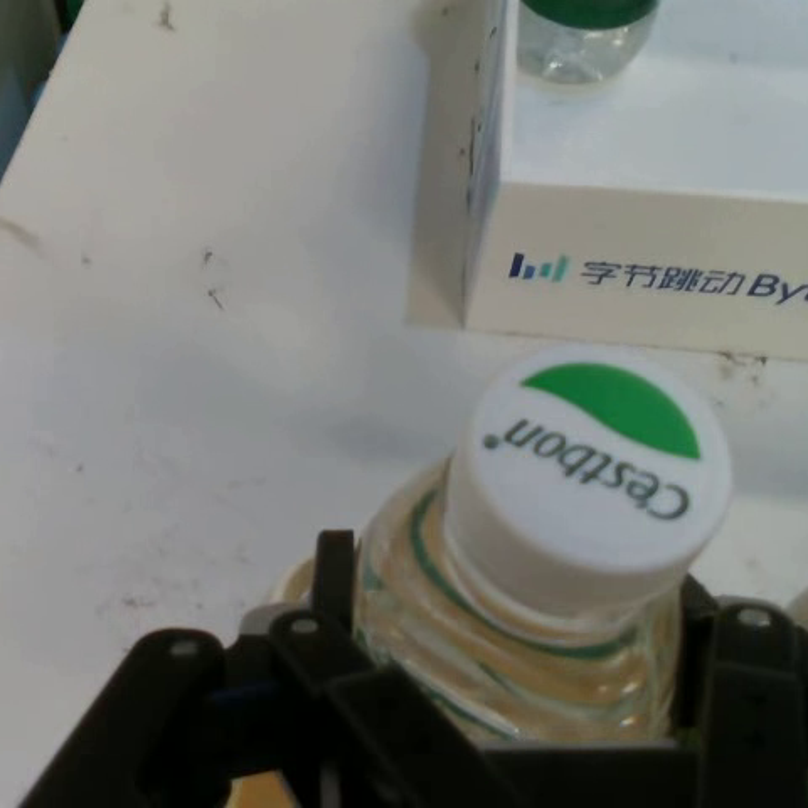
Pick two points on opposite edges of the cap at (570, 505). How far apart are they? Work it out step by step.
Physical span: about 3.8 cm
Edges: (511, 595), (662, 369)
Span in pixels = sqrt((662 - 511)^2 + (595 - 369)^2) = 272 px
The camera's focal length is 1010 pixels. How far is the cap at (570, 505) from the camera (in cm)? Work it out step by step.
Distance = focal length * physical span / span in pixels = 1010 * 3.8 / 272 = 14.1 cm
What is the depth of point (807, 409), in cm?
35.3
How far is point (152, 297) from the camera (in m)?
0.385
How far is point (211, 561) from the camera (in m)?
0.332
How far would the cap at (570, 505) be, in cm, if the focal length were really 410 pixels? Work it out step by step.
Distance = focal length * physical span / span in pixels = 410 * 3.8 / 272 = 5.7 cm
